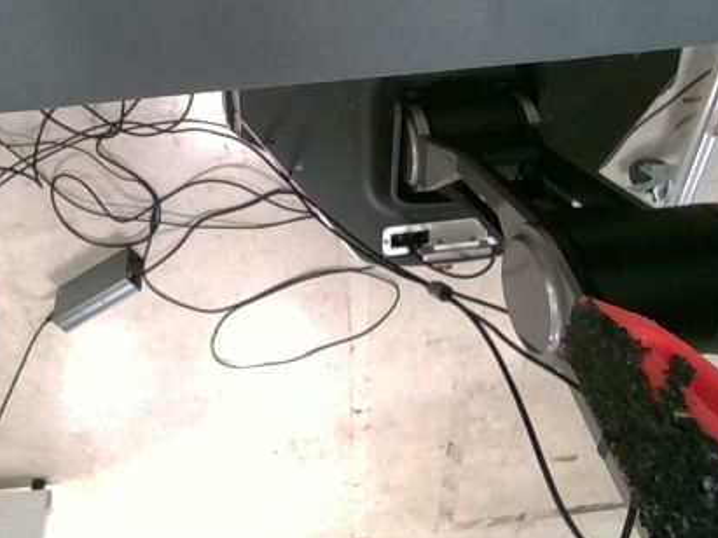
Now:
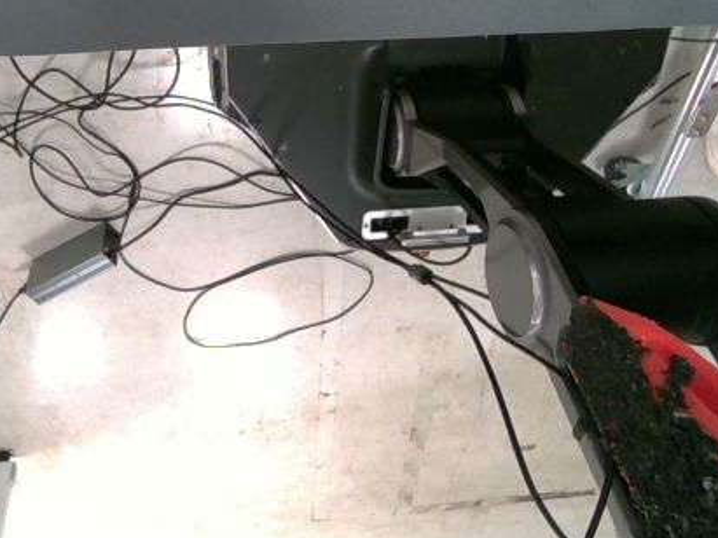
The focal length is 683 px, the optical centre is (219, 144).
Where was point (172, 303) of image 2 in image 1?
[198, 324]
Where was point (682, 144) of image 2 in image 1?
[707, 143]
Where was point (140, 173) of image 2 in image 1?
[160, 198]
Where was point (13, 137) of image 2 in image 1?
[33, 168]
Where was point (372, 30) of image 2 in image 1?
[354, 70]
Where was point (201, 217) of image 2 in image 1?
[223, 238]
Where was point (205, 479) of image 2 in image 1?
[240, 501]
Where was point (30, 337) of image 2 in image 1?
[59, 365]
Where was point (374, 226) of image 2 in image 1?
[395, 241]
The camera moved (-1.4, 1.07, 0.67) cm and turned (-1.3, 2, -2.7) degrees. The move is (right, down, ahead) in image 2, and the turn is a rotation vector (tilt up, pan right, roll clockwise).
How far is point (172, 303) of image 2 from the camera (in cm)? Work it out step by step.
Same point in image 1: (198, 324)
Lens distortion: small
With the camera's turn undone = (198, 324) rotated by (1.3, -2, 2.7) degrees = (166, 306)
Shift in x = 166 - 172 = -6 px, too small to triangulate
Depth ≈ 154.8 cm
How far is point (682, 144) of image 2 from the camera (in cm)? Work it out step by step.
Same point in image 1: (707, 143)
Lens distortion: too large to triangulate
Depth ≈ 126.6 cm
